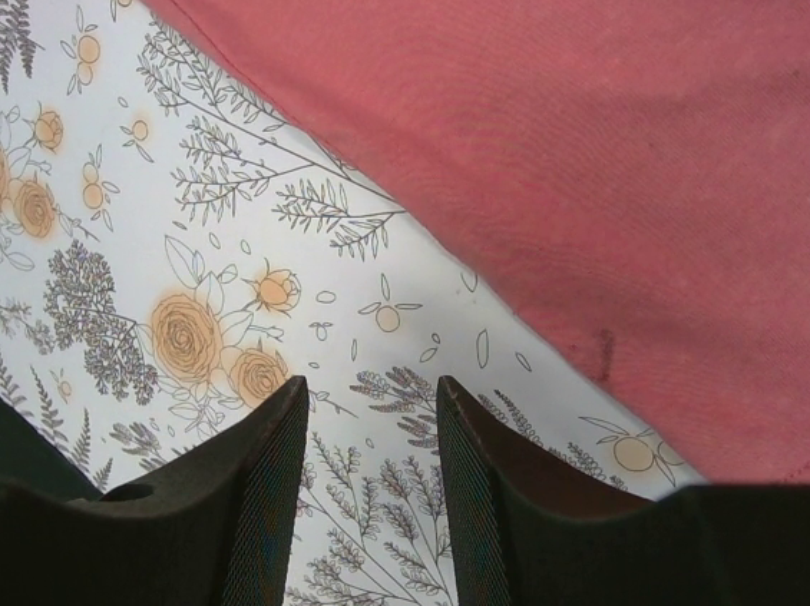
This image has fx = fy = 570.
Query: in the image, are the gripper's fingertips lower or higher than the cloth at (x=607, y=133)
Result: Lower
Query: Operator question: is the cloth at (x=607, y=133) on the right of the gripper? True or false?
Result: True
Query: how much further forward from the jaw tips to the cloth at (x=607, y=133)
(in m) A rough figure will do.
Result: 0.06 metres
